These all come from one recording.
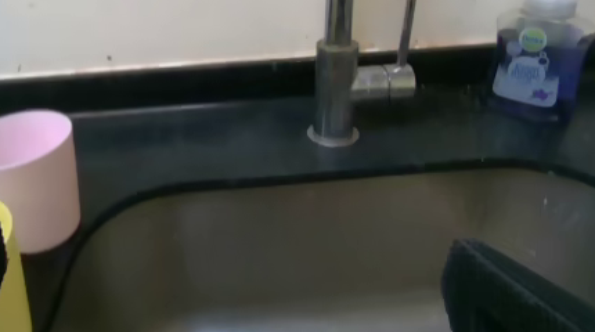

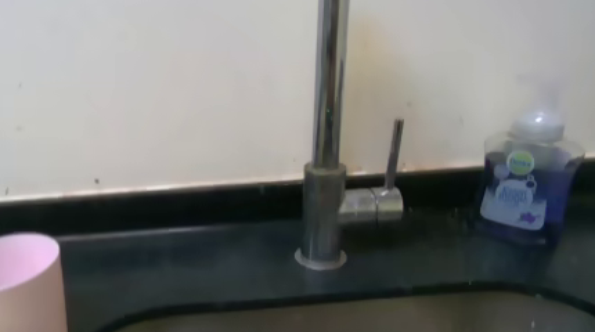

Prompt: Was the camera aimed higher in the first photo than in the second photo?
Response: No

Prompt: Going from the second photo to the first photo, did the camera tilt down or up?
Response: Down

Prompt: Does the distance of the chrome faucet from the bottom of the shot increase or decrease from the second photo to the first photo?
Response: Increase

